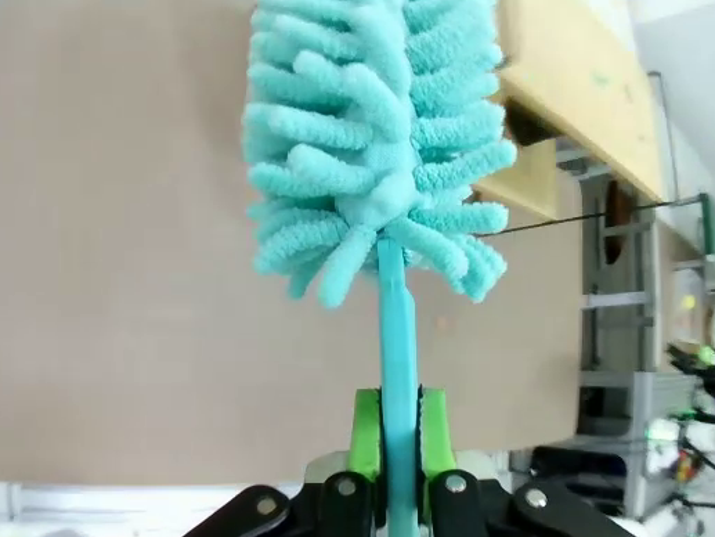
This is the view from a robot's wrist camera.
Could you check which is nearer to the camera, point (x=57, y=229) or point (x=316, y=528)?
Point (x=316, y=528) is in front.
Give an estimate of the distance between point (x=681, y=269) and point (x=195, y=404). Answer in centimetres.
I get 205.3 centimeters.
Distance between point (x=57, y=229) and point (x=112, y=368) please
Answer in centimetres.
My estimate is 16.1 centimeters.
